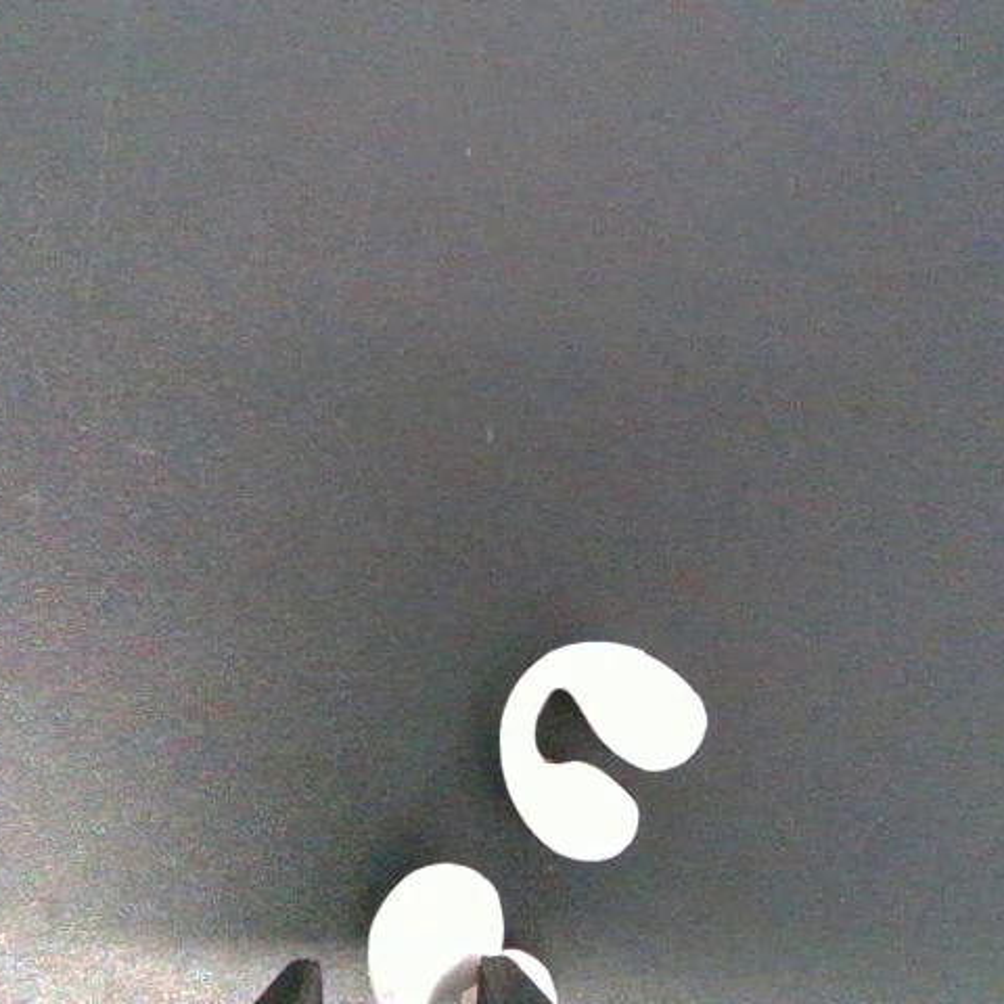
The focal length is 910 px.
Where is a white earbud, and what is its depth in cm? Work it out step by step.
Position in the image: (643, 705)
Endpoints: (528, 826), (649, 657)
Size in pixels = sqrt((649 - 528)**2 + (826 - 657)**2) = 208 px
Real size ~ 2.7 cm
Depth = focal length * real size / size in pixels = 910 * 2.7 / 208 = 11.8 cm
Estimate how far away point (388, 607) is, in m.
0.124
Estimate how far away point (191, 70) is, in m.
0.128
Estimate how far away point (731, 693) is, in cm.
12.6
